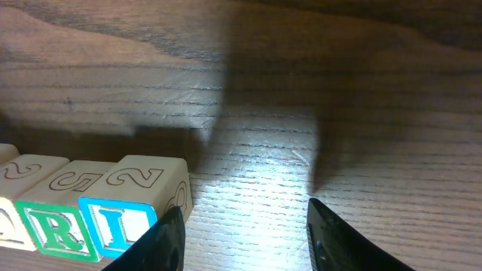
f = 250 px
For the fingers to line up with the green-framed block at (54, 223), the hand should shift 7.0 cm to the left.
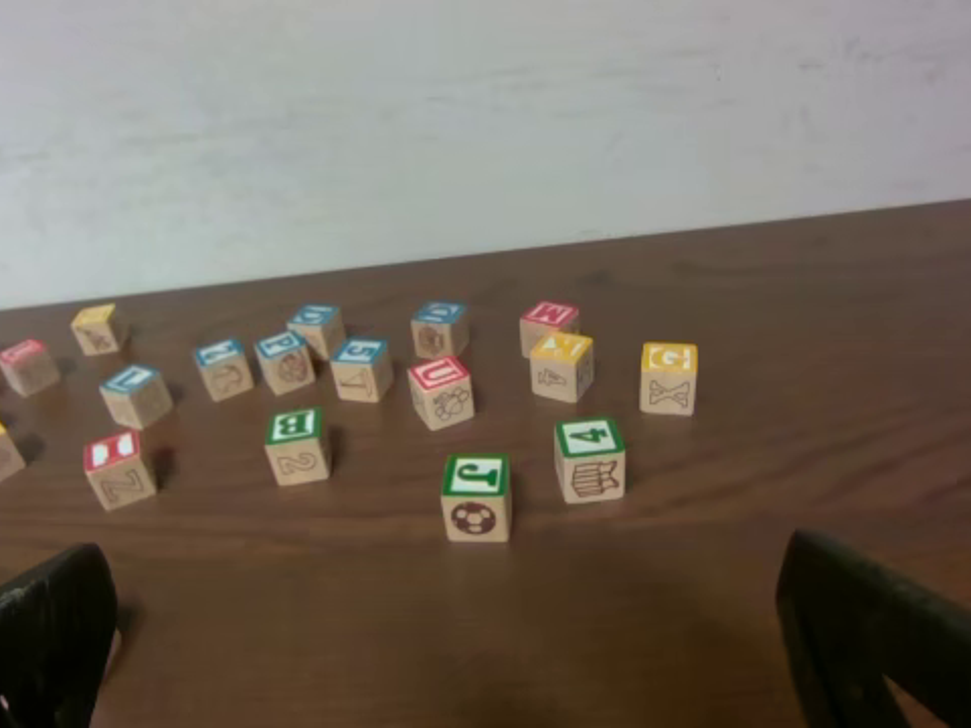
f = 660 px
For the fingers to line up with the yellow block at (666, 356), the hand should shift 13.3 cm to the right.
